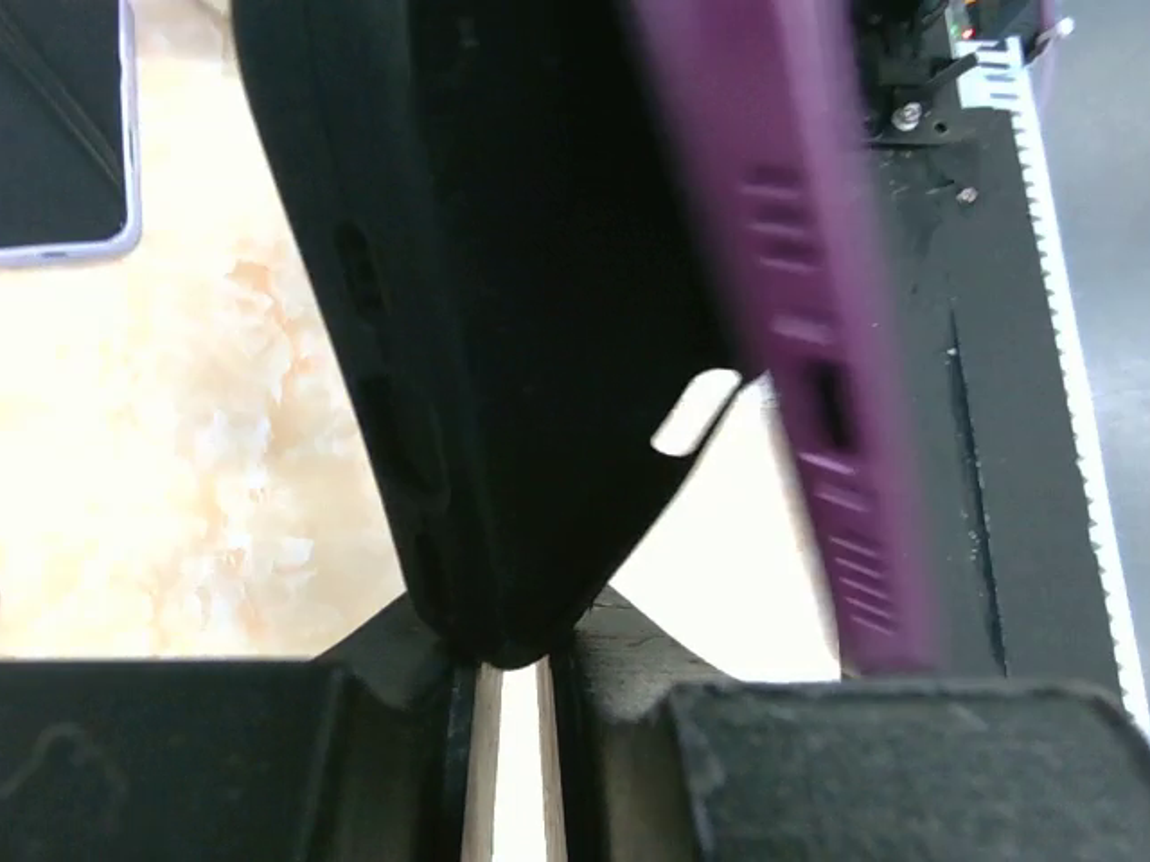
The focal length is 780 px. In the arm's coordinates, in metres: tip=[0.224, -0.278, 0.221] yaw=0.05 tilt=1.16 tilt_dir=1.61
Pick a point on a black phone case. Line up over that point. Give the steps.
Black phone case: at (455, 130)
Where the gripper would land: (513, 531)
Error right in the picture ≈ -0.006 m
Error up in the picture ≈ 0.009 m
Picture right, in the arm's axes = (cos(yaw), sin(yaw)) = (cos(0.05), sin(0.05)) = (0.999, 0.050)
Picture up, in the arm's axes = (-sin(yaw), cos(yaw)) = (-0.050, 0.999)
Move = error right × picture right + error up × picture up = -0.006 × (0.999, 0.050) + 0.009 × (-0.050, 0.999) = (-0.006, 0.009) m
Target = tip + move = (0.224, -0.278) + (-0.006, 0.009) = (0.218, -0.269) m
Length of the move = √((-0.006)² + 0.009²) = 0.011 m
Lined up before the move (within 0.02 m)? 0.011 < 0.02, so yes
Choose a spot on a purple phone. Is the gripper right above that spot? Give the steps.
Purple phone: at (746, 61)
Where the gripper would land: (513, 531)
Error right in the picture ≈ 0.011 m
Error up in the picture ≈ 0.007 m
Picture right, in the arm's axes = (cos(yaw), sin(yaw)) = (cos(0.05), sin(0.05)) = (0.999, 0.050)
Picture up, in the arm's axes = (-sin(yaw), cos(yaw)) = (-0.050, 0.999)
Move = error right × picture right + error up × picture up = 0.011 × (0.999, 0.050) + 0.007 × (-0.050, 0.999) = (0.011, 0.008) m
Target = tip + move = (0.224, -0.278) + (0.011, 0.008) = (0.235, -0.270) m
Length of the move = √(0.011² + 0.008²) = 0.014 m
Lined up (within 0.02 m)? 0.014 < 0.02, so yes
